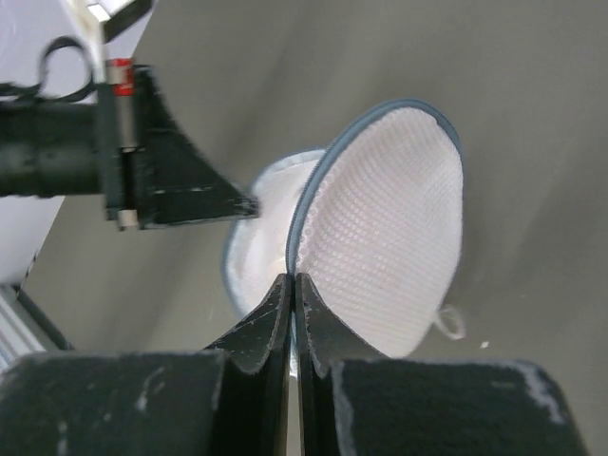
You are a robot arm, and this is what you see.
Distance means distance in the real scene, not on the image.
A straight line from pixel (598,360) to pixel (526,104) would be 21.6 centimeters long.
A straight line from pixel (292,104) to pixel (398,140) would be 26.9 centimeters long.
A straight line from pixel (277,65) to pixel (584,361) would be 41.4 centimeters long.
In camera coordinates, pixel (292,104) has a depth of 42.1 centimeters.
